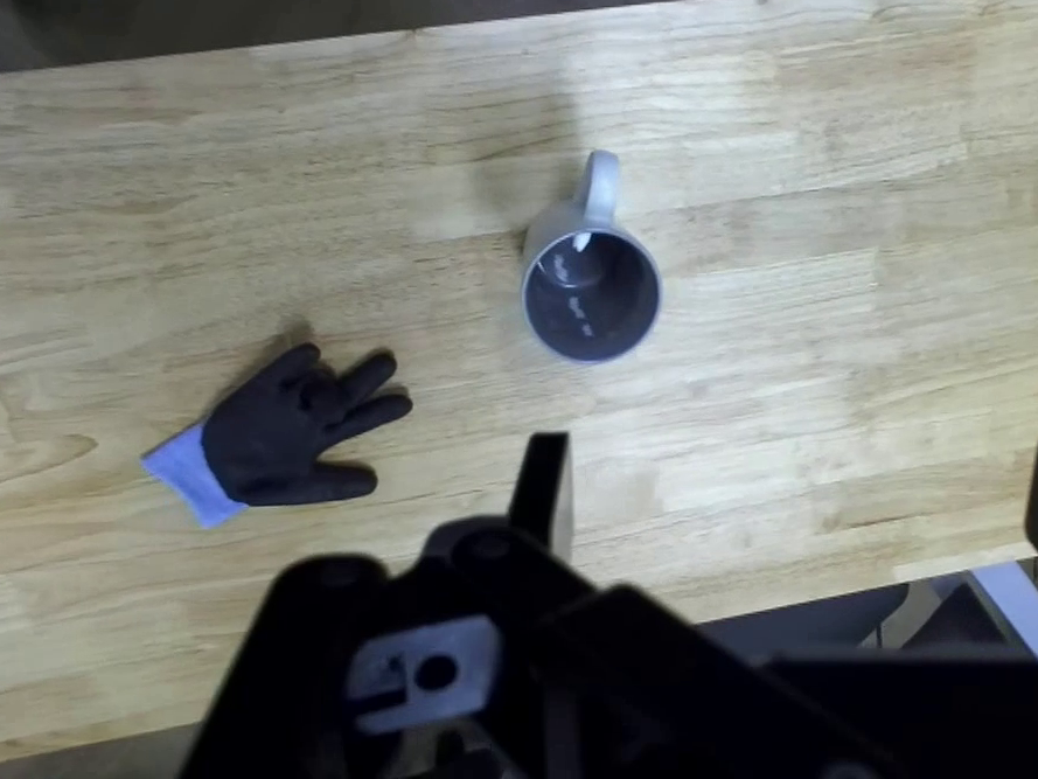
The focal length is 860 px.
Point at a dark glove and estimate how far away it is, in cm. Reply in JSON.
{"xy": [238, 461], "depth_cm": 62.1}
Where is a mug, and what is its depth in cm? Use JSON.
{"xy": [591, 278], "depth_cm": 62.0}
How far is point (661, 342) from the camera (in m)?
0.659
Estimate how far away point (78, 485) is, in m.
0.623
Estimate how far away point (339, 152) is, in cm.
56.9
